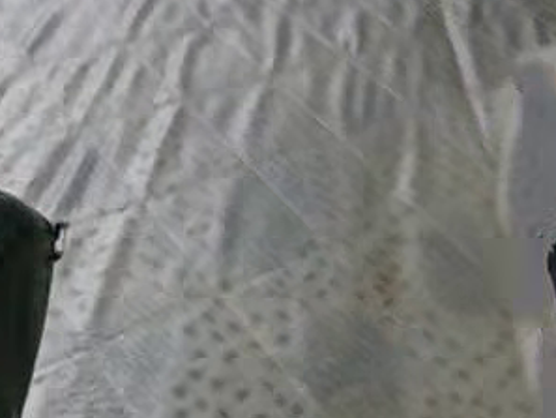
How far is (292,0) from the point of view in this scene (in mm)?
844

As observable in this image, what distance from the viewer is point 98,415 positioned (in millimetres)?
446

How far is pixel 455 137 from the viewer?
714 mm

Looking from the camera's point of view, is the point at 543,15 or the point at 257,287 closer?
the point at 257,287

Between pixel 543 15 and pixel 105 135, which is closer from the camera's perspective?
pixel 105 135

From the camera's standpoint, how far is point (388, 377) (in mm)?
508

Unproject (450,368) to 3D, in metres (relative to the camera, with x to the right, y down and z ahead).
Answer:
(0.116, 0.108, 0.525)

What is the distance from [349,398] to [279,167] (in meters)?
0.22

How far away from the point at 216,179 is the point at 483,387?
0.832 ft

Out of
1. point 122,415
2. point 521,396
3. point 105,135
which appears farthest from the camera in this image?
point 105,135

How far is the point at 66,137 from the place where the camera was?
618 millimetres

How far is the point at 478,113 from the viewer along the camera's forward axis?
74.9cm

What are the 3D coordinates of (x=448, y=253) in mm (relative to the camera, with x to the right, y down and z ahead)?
(132, 35, 603)

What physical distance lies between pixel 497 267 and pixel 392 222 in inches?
3.43

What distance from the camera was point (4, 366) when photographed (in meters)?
0.08

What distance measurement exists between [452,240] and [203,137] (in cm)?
22.1

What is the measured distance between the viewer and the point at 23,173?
0.58 m

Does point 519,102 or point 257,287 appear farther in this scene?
point 519,102

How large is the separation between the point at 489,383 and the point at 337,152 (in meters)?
0.24

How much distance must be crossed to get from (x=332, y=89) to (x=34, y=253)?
0.66 meters

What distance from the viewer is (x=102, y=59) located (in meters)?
0.70

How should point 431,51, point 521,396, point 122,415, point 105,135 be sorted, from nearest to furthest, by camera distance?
1. point 122,415
2. point 521,396
3. point 105,135
4. point 431,51

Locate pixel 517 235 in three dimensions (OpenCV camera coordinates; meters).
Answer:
(0.178, 0.020, 0.579)
